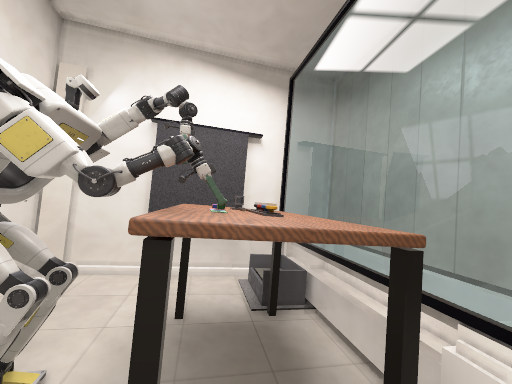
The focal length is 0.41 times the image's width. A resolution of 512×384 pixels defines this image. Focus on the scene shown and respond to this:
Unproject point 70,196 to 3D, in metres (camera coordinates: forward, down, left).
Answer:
(2.348, 0.047, 1.948)

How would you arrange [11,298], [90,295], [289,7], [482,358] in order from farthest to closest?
[289,7]
[90,295]
[11,298]
[482,358]

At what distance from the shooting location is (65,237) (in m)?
2.327

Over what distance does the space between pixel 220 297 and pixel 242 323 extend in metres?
0.466

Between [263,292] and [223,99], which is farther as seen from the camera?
[223,99]

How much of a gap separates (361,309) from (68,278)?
61.68 inches

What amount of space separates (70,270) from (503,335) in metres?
1.636

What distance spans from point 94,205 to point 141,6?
6.791ft

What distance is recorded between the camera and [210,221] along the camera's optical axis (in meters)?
0.524

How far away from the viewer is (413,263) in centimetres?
66.4

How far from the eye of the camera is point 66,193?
2341mm

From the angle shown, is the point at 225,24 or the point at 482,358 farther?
the point at 225,24

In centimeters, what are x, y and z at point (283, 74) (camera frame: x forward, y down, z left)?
(298.4, -156.8, -36.7)

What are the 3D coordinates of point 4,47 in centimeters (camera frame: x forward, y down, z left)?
(178.7, -115.5, 201.0)

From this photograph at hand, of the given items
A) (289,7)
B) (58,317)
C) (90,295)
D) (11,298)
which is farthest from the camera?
(289,7)

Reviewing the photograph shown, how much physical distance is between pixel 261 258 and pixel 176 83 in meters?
2.280

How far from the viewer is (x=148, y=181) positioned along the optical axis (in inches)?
100.93

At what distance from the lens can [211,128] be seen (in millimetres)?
2631

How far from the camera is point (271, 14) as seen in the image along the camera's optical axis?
2140 millimetres

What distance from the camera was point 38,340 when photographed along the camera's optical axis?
1.286m

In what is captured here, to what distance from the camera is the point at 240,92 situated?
2842 mm

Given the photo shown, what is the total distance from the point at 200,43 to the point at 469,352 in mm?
3247

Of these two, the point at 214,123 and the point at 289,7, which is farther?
the point at 214,123
